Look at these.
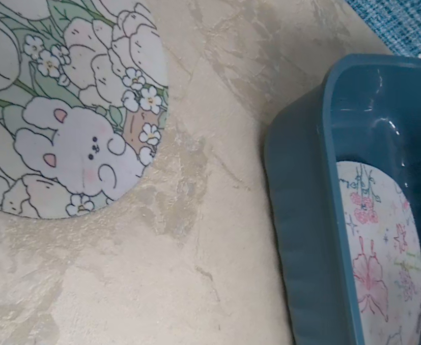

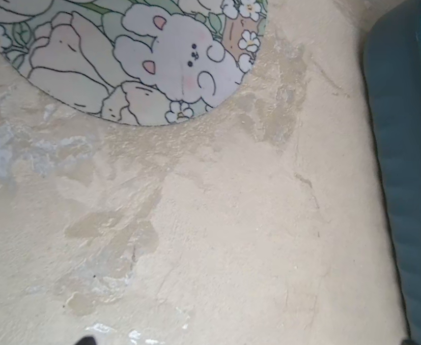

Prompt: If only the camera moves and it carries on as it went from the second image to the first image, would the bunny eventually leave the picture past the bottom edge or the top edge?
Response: the bottom edge

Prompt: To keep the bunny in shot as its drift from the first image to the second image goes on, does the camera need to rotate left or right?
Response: right

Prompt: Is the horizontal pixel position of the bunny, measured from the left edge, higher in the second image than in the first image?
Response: yes

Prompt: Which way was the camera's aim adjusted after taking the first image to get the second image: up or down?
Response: down

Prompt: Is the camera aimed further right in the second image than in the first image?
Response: no

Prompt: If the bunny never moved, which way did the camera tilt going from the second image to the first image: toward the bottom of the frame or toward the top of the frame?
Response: toward the top of the frame

